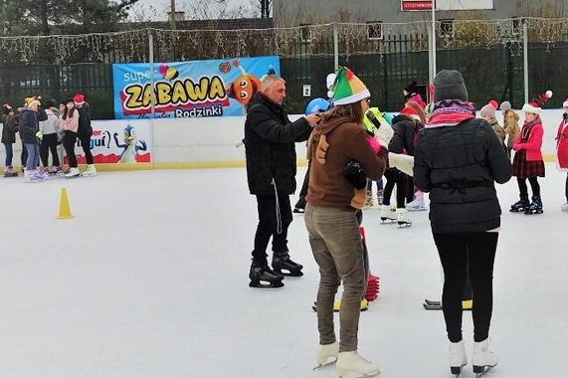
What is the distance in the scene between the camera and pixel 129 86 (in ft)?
64.4

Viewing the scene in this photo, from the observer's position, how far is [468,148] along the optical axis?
14.8 ft

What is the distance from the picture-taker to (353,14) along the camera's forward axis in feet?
132

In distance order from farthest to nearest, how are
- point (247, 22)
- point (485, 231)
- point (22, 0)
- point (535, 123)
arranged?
point (247, 22) → point (22, 0) → point (535, 123) → point (485, 231)

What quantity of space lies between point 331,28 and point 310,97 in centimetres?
173

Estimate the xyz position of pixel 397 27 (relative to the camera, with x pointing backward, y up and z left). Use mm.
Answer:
(-35110, 6875, -4815)

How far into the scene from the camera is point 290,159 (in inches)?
275

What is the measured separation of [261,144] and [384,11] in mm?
36374

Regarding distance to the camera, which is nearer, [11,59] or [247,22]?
[11,59]

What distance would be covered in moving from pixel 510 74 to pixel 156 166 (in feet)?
27.4

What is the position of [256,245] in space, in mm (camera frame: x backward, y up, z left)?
(-7152, -466, 225)

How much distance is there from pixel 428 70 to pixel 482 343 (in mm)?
15204

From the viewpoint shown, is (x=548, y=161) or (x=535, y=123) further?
(x=548, y=161)

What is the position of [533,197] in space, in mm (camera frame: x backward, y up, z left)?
(-10740, -120, -3257)

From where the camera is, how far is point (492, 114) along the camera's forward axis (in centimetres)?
1120

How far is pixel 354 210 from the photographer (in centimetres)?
491

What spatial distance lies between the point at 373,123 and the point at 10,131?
1099cm

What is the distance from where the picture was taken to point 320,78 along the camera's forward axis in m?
19.6

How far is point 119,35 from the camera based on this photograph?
67.6ft

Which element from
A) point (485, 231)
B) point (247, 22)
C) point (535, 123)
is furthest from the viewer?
point (247, 22)

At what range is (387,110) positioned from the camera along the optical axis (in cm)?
1926

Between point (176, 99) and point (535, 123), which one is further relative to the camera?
point (176, 99)

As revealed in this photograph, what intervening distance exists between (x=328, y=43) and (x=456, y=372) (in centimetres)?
1546
